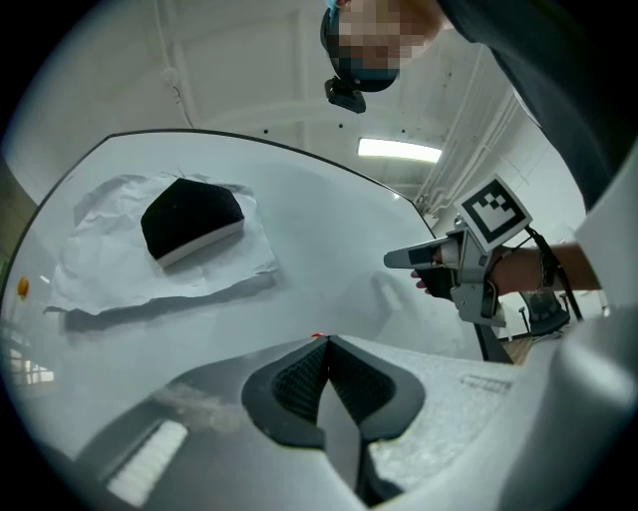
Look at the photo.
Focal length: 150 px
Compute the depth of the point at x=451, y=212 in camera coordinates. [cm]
Estimated at 262.6 cm.
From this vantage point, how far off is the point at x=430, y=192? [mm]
Close to 2492 mm.
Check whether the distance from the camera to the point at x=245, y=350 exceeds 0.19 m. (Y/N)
N
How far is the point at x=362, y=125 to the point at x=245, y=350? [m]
They're about 2.803 m apart.
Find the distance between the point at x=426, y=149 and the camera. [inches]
Estimated at 55.7 in.
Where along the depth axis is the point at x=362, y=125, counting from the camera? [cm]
It's about 181.1 cm away.
